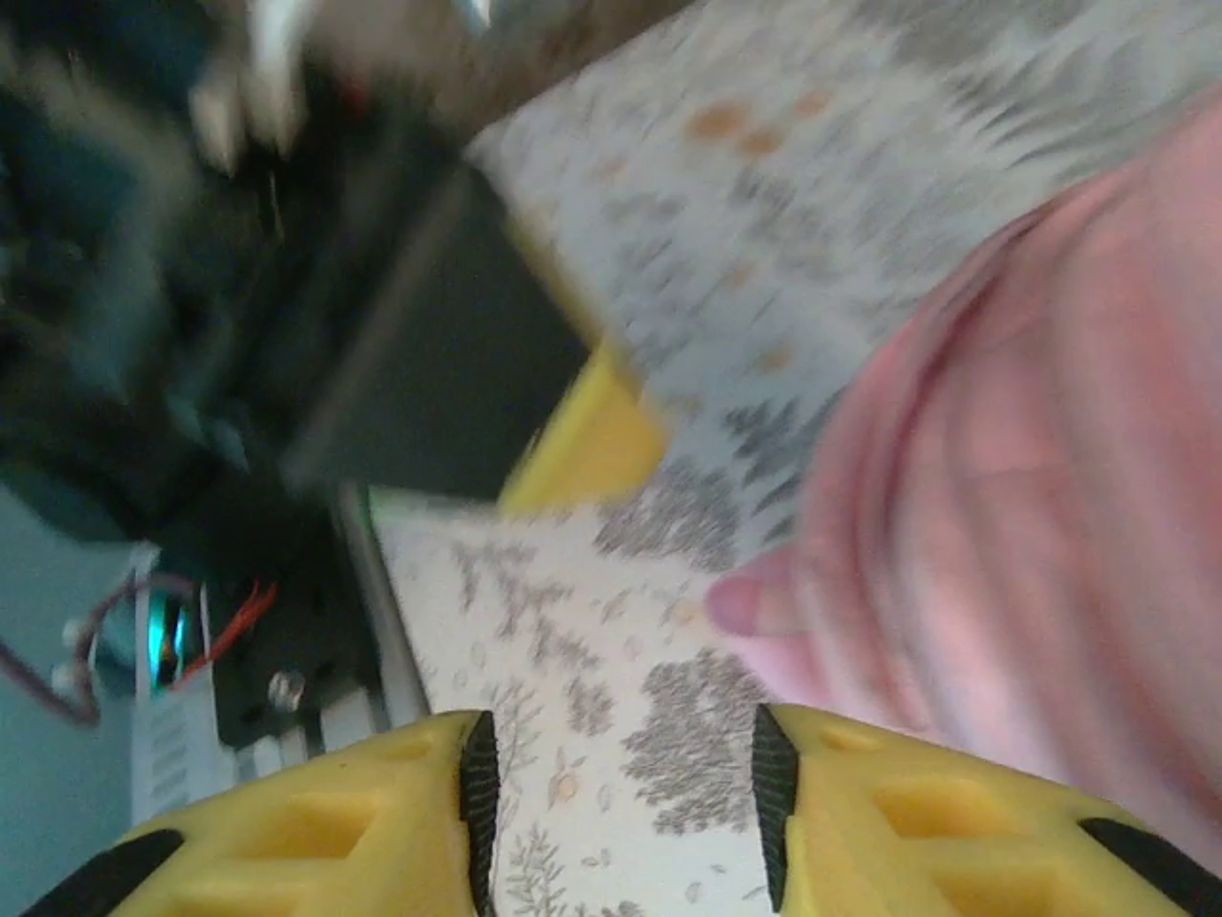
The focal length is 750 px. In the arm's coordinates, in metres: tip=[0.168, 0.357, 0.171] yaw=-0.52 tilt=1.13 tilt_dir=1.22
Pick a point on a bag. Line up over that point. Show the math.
Bag: pixel (1032, 499)
Going straight down, the gripper lands at: (802, 902)
Error right in the picture ≈ 0.076 m
Error up in the picture ≈ 0.069 m
Picture right, in the arm's axes = (cos(yaw), sin(yaw)) = (cos(-0.52), sin(-0.52)) = (0.868, -0.497)
Picture up, in the arm's axes = (-sin(yaw), cos(yaw)) = (0.497, 0.868)
Move = error right × picture right + error up × picture up = 0.076 × (0.868, -0.497) + 0.069 × (0.497, 0.868) = (0.100, 0.022) m
Goal = tip + move = (0.168, 0.357) + (0.100, 0.022) = (0.268, 0.379) m
Distance to move = √(0.100² + 0.022²) = 0.102 m
Lined up already (within 0.02 m)? 0.102 ≥ 0.02, so no
